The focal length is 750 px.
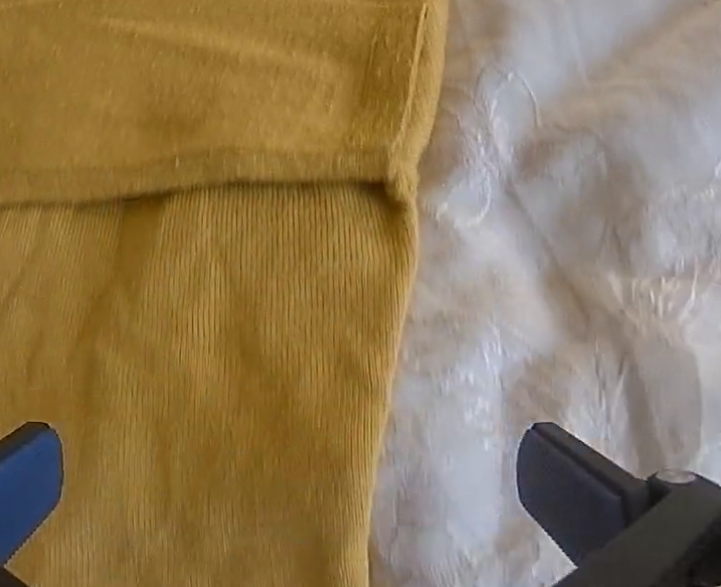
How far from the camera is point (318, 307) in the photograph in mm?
206

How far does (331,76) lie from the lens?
0.247 m

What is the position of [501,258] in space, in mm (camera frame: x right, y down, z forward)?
(42, -10, 219)

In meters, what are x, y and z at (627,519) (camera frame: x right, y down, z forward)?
(0.037, 0.031, 0.095)

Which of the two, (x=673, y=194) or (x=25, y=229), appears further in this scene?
(x=25, y=229)

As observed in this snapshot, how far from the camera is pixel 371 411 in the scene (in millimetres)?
188

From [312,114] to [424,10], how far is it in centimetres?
5.9

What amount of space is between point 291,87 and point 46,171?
9.1cm

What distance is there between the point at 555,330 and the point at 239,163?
108mm

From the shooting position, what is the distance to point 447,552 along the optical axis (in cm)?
17.7

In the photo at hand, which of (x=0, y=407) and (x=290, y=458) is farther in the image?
(x=0, y=407)

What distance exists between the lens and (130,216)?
236 mm

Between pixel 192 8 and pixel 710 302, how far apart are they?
0.215m

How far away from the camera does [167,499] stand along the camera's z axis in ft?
0.616

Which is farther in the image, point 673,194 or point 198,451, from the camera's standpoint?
point 673,194

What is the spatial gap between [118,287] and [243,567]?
0.314 ft

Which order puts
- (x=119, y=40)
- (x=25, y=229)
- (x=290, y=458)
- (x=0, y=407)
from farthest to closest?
(x=119, y=40)
(x=25, y=229)
(x=0, y=407)
(x=290, y=458)

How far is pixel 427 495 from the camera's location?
18.3 cm

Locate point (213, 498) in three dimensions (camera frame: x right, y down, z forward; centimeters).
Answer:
(-3.7, 5.3, 18.6)

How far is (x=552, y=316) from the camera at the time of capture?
0.207 m

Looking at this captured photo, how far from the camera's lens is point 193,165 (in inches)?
9.10

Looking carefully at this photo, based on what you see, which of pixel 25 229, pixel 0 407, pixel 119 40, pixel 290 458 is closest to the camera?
pixel 290 458

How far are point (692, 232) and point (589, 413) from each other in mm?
68
